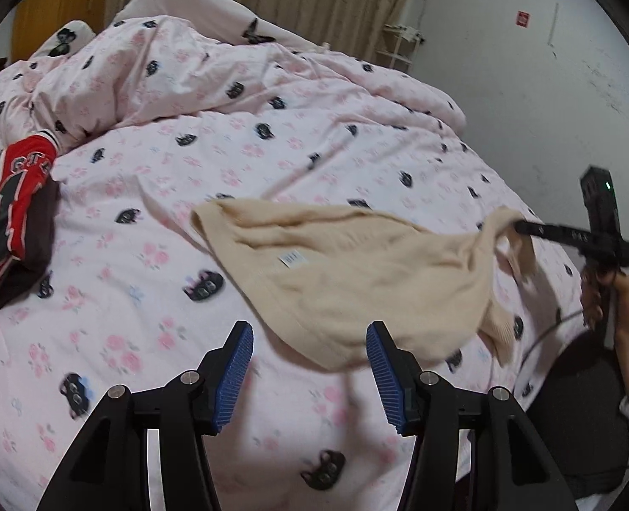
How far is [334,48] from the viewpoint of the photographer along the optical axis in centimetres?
156.5

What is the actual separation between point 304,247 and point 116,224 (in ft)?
0.615

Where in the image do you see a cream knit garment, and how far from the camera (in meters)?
(347, 280), 0.191 meters

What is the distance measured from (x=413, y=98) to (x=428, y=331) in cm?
62.6

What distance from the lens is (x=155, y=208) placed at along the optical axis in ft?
0.716

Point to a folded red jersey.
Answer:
(4, 213)

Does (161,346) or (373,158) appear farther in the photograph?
(373,158)

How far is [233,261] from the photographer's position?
7.65 inches

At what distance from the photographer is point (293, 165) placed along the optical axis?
1.123 ft

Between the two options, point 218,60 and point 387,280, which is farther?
point 218,60

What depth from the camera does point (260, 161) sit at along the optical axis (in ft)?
1.115

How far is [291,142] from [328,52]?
0.606m

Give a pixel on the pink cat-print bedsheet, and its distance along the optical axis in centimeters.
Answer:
(263, 156), 35.0 centimeters

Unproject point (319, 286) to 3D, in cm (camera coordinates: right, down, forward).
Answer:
(0.3, 2.2, 18.3)

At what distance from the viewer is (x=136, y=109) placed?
12.29 inches

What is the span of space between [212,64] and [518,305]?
0.585m

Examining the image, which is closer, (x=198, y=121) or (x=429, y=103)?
(x=198, y=121)

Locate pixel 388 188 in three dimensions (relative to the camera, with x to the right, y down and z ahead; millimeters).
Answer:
(107, -97, 358)

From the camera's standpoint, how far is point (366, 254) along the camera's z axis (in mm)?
217

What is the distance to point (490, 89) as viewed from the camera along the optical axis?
1.048 meters
